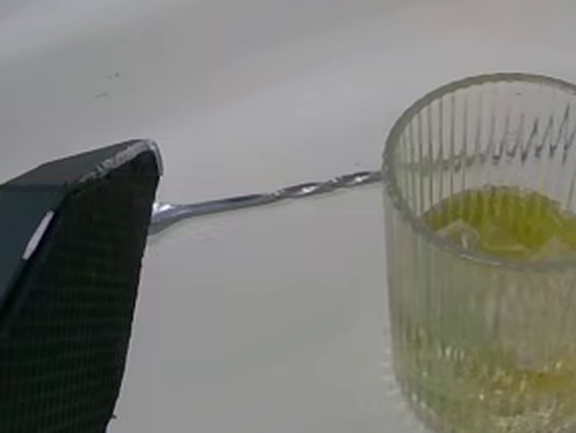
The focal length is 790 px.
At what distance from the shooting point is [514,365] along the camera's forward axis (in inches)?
8.06

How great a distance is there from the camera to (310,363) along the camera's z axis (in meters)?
0.27

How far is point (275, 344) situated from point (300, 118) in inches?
4.29

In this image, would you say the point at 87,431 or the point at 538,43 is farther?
the point at 538,43

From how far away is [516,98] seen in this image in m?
0.22

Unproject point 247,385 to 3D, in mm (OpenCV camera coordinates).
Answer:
(-12, 53, 265)

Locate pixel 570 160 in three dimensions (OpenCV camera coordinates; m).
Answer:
(0.079, -0.015, 0.218)

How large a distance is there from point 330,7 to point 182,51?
0.08 m

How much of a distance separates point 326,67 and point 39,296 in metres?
0.31

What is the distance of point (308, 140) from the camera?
332 mm

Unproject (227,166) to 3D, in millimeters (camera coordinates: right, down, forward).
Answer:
(-24, -21, 327)

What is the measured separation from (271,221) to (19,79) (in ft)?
0.51

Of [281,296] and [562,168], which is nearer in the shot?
[562,168]

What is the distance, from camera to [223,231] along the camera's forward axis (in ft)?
1.00

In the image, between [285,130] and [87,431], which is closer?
[87,431]

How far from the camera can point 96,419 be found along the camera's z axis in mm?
84

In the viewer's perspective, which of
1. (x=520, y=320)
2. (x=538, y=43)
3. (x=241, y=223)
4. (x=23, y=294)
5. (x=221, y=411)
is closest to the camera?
(x=23, y=294)

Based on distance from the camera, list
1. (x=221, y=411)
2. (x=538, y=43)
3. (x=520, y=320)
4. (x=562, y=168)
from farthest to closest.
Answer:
1. (x=538, y=43)
2. (x=221, y=411)
3. (x=562, y=168)
4. (x=520, y=320)

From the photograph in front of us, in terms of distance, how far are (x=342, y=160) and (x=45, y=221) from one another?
0.25 metres

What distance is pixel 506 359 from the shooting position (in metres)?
0.20

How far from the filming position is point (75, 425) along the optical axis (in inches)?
3.10

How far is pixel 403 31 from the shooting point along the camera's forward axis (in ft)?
1.24
